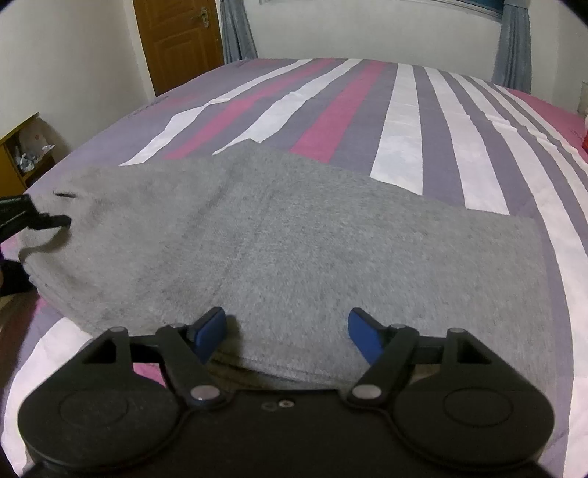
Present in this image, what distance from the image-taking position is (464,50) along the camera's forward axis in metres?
1.11

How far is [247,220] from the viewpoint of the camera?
9.04 inches

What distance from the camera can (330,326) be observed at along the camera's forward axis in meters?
0.16

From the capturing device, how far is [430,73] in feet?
2.28

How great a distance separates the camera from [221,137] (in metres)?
0.38

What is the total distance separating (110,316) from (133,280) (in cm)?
3.9

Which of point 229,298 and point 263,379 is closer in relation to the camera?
point 263,379

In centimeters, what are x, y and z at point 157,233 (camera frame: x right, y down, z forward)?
(-12.5, -1.7, 23.6)

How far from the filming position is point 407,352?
75 millimetres

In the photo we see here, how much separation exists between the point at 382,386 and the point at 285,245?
0.502 ft

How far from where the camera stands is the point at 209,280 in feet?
0.62

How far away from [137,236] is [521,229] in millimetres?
364

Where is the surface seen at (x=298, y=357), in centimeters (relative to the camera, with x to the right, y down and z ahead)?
(0.5, 6.0, 14.5)

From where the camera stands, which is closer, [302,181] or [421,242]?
[421,242]

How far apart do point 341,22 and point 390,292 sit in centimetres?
190.4

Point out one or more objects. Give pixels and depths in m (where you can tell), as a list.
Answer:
- grey pants (294, 253): 0.198 m
- striped bed (404, 121): 0.366 m
- wooden shelf (18, 154)
- door (179, 40): 1.601 m

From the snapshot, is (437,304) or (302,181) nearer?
(437,304)

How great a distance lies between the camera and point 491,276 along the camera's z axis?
0.540ft
